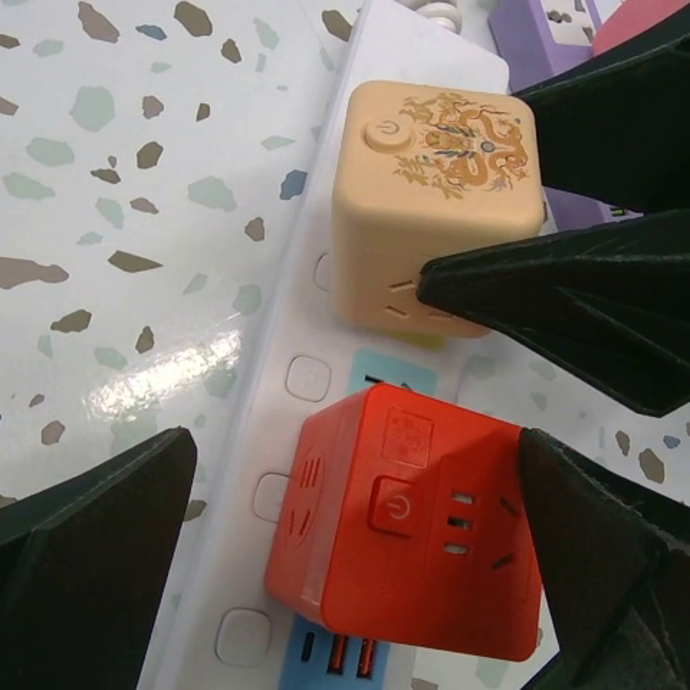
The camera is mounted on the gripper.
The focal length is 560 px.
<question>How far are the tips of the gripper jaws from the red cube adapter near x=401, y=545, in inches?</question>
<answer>about 1.2 in</answer>
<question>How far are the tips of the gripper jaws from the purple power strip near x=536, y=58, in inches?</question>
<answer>about 9.7 in</answer>
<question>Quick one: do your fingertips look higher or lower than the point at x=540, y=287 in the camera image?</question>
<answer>lower</answer>
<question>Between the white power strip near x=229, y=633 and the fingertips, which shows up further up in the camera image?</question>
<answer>the fingertips</answer>
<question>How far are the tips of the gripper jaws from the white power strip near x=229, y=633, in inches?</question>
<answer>about 3.0 in</answer>
